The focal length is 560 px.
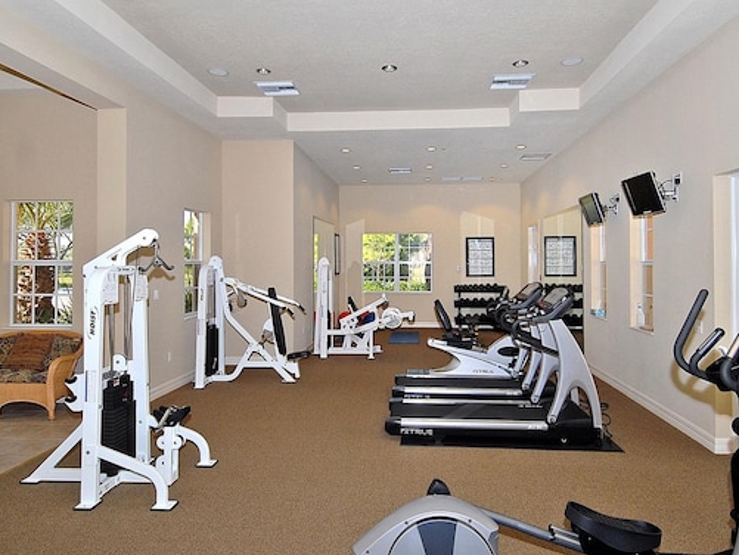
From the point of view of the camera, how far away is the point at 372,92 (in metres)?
6.32

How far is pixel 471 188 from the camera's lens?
39.1 feet

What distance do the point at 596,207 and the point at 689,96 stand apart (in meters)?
2.16

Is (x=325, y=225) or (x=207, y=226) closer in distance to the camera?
(x=207, y=226)

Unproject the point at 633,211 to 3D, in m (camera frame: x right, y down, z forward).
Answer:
(2.53, -0.63, 5.30)

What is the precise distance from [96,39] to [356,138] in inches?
149

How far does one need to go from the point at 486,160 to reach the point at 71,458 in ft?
23.7

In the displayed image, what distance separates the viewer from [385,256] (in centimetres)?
1222

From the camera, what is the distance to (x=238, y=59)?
212 inches

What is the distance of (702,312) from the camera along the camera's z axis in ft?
14.1

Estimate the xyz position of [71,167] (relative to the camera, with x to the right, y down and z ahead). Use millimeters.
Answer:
(-3176, -1173, 6072)

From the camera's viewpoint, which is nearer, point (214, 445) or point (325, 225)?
point (214, 445)

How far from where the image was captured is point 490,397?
513 centimetres

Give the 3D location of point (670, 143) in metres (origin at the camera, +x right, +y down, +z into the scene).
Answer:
(2.59, -1.15, 4.75)

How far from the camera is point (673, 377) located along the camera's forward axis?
4.76 m

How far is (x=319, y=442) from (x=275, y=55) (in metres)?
3.49

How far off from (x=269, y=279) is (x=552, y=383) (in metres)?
4.09

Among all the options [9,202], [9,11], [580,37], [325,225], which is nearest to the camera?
[9,11]

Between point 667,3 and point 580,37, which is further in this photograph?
point 580,37

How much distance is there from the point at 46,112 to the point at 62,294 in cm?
196

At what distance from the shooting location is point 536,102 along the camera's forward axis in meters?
6.25

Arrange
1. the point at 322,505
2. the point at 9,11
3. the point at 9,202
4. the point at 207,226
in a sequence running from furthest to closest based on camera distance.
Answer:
the point at 207,226, the point at 9,202, the point at 9,11, the point at 322,505

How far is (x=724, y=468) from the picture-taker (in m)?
3.74
